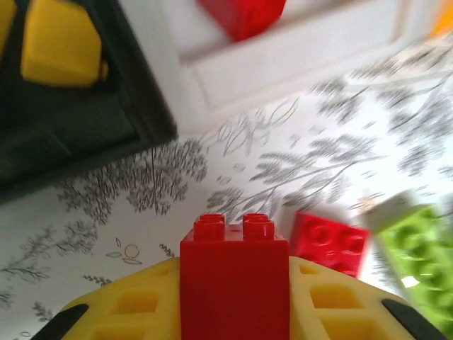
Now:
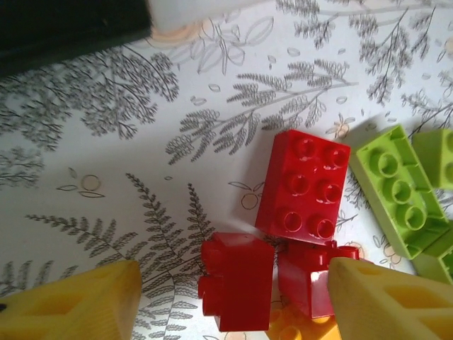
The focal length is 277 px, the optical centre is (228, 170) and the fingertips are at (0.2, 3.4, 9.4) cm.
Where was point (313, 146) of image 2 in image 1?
[328, 232]
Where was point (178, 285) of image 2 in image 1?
out of view
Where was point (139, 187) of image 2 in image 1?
[170, 256]
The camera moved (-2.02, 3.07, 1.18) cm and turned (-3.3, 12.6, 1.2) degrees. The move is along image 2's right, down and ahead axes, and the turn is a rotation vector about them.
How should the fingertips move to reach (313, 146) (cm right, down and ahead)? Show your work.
In image 1: (328, 232)
Lens distortion: small
Without the rotation = (328, 232) rotated by (3.3, -12.6, -1.2) degrees = (264, 211)
Shift in y = 211 - 146 = 65 px
Pixels from centre = 211 - 170 = 41 px
Depth = (focal length * move down - pixels from centre * move ahead) / shift = (277 * 3.07 - 41 * 1.18) / 65 = (850.39 - 48.38) / 65 = 802.01 / 65 = 12.3 cm
Right of the camera = (x - centre x) * depth / focal length = (313 - 228) * 12.3 / 277 = 3.8 cm
Down from the camera = (y - centre y) * depth / focal length = (146 - 170) * 12.3 / 277 = -1.1 cm
From the fingertips = (right, down, depth) - fingertips = (3.8, -1.1, 12.3) - (0.2, 3.4, 9.4) = (3.6, -4.5, 2.9) cm
Between the fingers? no
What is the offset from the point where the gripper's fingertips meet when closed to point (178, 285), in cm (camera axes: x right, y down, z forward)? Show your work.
In image 1: out of view, so can't triangulate
Estimated depth: about 12.7 cm
Right of the camera = (x - centre x) * depth / focal length = (178 - 228) * 12.7 / 277 = -2.3 cm
Down from the camera = (y - centre y) * depth / focal length = (285 - 170) * 12.7 / 277 = 5.3 cm
From the fingertips = (right, down, depth) - fingertips = (-2.3, 5.3, 12.7) - (0.2, 3.4, 9.4) = (-2.5, 1.9, 3.3) cm
Between the fingers? no
